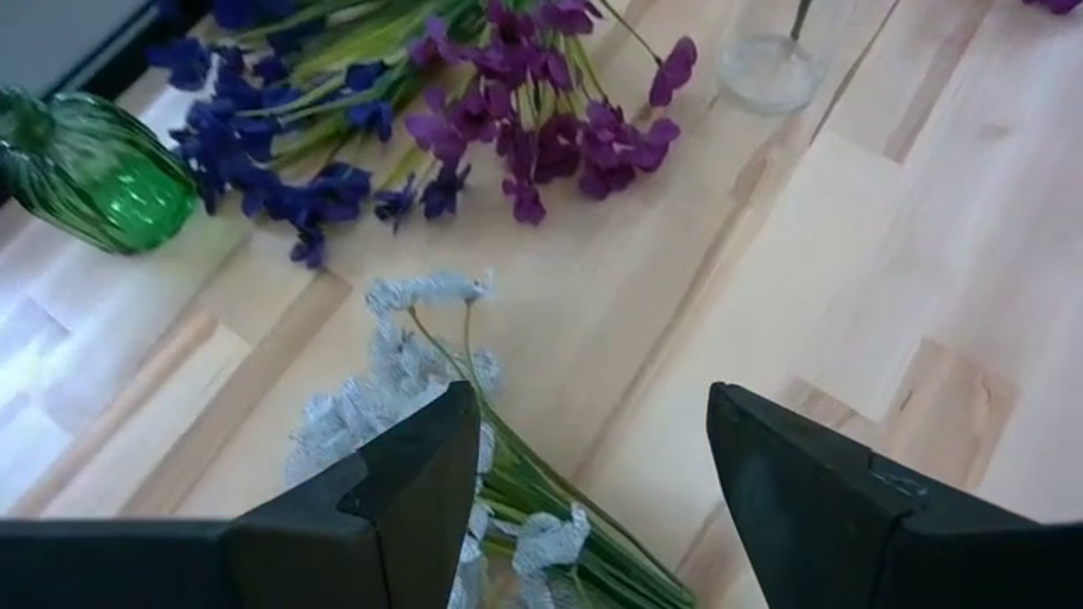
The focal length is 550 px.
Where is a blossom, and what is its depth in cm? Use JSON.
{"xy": [674, 68], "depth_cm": 28.4}
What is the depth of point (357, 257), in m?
0.282
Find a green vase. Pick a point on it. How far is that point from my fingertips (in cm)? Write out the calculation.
Where the fingertips would meet: at (596, 405), depth ≈ 11.0 cm
Green vase: at (92, 175), depth ≈ 25.5 cm
Ahead = object depth - fingertip depth = 25.5 - 11.0 = 14.5 cm
Right of the fingertips ≈ -22.3 cm
Down from the fingertips ≈ -8.2 cm
Total distance = √(ahead² + right² + down²) = √(14.5² + (-22.3)² + (-8.2)²) = 27.8 cm
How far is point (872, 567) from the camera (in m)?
0.061
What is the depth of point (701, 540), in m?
0.229
